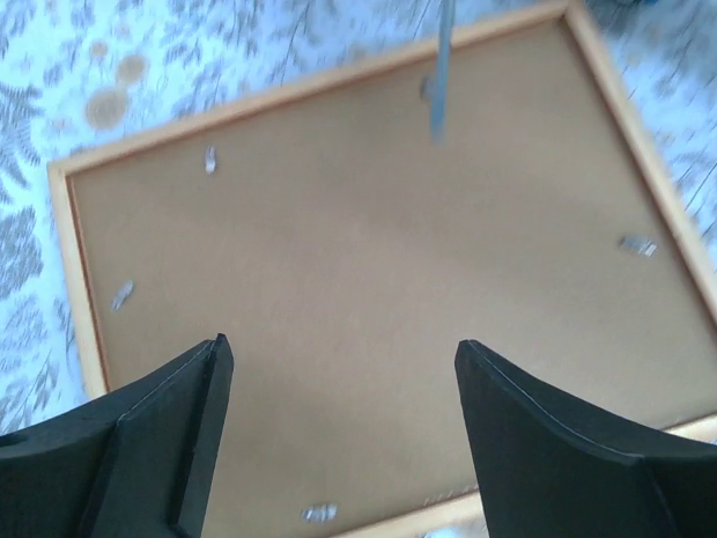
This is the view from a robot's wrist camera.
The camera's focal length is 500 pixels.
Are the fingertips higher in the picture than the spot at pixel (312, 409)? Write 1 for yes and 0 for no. 1
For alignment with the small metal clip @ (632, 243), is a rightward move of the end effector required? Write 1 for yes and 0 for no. 1
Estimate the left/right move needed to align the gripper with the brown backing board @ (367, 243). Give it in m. 0.014 m right
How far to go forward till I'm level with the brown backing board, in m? 0.171 m
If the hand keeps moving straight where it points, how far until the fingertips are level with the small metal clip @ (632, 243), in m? 0.163 m
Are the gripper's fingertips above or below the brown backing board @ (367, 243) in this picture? below
